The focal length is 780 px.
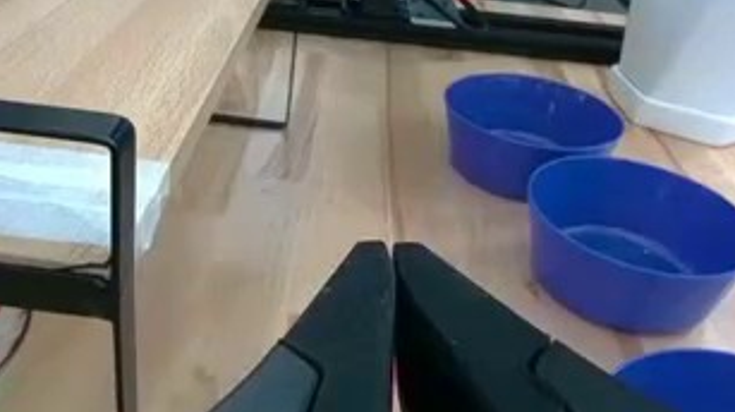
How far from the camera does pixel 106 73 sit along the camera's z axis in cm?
24.3

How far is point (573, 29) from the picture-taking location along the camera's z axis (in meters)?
0.785

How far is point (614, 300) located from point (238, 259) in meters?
0.191

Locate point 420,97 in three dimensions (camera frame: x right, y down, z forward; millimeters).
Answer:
(42, -89, 631)

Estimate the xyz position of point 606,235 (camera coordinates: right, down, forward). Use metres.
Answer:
(0.142, 0.017, 0.472)

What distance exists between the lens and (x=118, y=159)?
5.87 inches

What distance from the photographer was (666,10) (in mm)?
590

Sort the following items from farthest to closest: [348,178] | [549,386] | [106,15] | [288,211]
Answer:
1. [348,178]
2. [288,211]
3. [106,15]
4. [549,386]

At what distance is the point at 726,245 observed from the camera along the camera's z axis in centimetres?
43.1

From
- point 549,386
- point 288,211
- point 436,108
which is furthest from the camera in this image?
point 436,108

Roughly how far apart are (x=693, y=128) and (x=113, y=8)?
18.81 inches

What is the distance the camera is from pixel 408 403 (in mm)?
95

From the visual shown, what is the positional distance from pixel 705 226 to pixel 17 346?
362mm

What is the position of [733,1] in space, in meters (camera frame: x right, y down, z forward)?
(0.260, -0.146, 0.555)

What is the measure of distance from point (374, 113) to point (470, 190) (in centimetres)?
11.9

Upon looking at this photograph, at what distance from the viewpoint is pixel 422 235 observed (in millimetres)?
458

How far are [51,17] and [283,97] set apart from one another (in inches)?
12.81

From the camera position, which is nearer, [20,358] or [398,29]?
[20,358]

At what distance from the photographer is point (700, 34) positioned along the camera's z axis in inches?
22.75

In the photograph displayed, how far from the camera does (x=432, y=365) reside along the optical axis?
0.083 m

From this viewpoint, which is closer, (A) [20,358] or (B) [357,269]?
(B) [357,269]

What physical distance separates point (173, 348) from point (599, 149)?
11.40 inches

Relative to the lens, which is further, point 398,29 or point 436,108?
point 398,29
